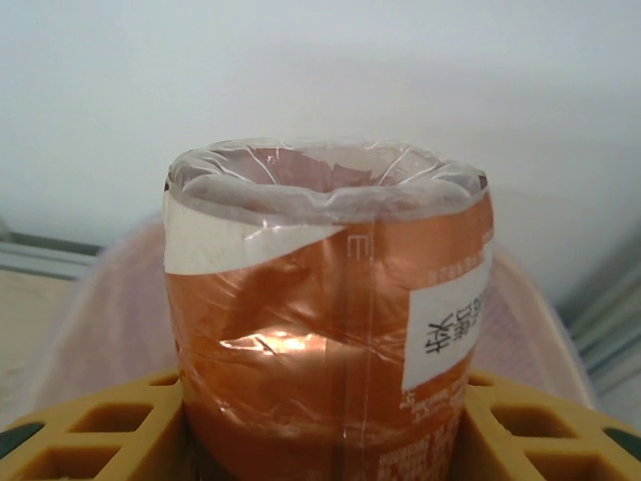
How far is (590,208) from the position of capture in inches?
17.64

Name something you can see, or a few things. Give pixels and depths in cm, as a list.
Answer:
- orange-labelled bottle (326,311): 5.7 cm

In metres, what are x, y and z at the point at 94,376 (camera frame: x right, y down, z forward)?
(-0.116, 0.071, 0.202)

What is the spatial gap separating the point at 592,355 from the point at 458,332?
1.882ft

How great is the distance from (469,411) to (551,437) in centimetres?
1.2

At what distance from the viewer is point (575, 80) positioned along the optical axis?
0.35m

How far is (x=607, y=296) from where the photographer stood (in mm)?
495

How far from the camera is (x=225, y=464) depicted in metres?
0.06

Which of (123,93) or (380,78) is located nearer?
(380,78)

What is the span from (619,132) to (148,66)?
472 millimetres

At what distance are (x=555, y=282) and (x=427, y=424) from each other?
585 mm

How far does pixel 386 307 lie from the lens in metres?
0.06

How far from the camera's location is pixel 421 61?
1.171ft

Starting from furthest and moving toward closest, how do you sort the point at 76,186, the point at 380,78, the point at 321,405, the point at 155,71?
the point at 76,186 > the point at 155,71 > the point at 380,78 > the point at 321,405

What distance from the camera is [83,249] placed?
25.72 inches

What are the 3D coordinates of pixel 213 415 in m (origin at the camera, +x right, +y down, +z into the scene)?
(-0.017, 0.029, 0.063)

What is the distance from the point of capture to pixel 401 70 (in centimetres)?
36.6

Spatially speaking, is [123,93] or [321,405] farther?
[123,93]
